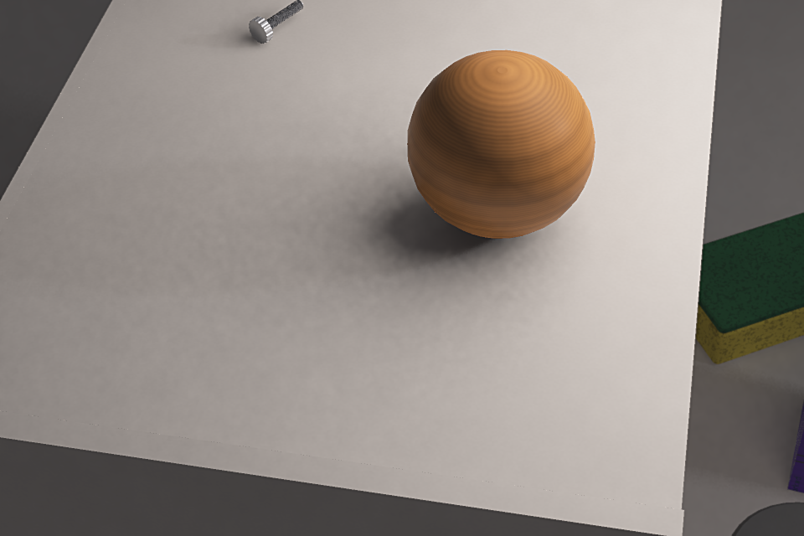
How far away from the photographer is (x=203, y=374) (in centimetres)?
31.8

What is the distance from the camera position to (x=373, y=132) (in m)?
0.372

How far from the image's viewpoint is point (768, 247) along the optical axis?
88.2 centimetres

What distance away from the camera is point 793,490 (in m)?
0.799

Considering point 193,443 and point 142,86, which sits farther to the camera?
point 142,86

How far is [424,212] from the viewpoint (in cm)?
35.1

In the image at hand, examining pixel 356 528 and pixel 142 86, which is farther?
pixel 142 86

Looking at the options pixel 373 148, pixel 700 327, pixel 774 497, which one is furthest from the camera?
pixel 700 327

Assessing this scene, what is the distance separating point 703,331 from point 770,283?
0.048 metres

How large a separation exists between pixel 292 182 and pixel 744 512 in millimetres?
505

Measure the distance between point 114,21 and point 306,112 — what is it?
2.72 inches

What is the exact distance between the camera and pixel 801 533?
655mm

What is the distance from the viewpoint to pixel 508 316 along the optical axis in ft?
1.073

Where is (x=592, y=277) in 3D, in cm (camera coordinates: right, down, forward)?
(4.3, 0.2, 33.5)

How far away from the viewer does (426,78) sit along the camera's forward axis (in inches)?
15.22

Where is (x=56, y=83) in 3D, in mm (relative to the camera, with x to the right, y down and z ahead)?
(-251, -134, 1065)

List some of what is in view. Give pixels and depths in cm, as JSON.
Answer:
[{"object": "bolt", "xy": [266, 26], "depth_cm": 39.4}]

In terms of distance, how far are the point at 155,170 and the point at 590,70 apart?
117 millimetres
